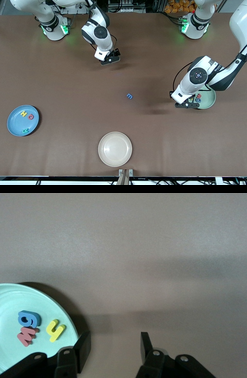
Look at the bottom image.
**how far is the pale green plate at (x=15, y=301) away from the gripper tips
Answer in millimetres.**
I estimate 188 mm.

